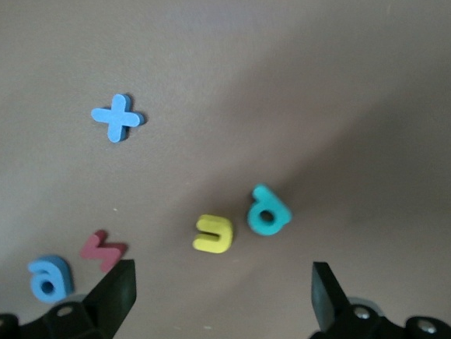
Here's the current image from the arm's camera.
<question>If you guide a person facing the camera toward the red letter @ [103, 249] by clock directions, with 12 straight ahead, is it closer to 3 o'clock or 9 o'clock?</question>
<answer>3 o'clock.</answer>
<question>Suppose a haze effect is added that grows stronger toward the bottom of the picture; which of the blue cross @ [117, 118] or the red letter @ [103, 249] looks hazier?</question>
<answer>The red letter.</answer>
